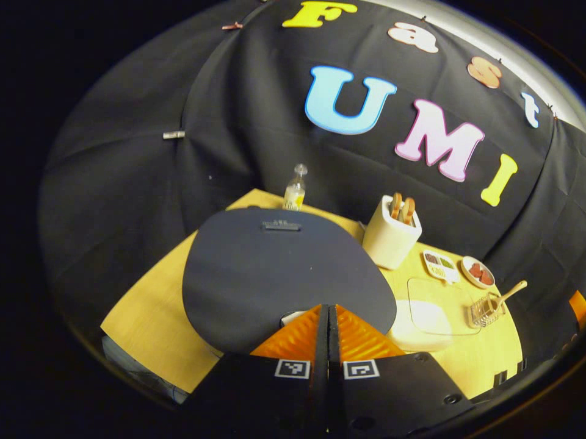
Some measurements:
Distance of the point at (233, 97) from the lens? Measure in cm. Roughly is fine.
61 cm
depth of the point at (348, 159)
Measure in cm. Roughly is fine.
66 cm
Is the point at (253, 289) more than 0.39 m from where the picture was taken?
no
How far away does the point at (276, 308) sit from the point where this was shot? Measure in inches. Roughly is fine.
6 in
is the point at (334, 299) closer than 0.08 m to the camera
no
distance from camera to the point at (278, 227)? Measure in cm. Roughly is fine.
25 cm
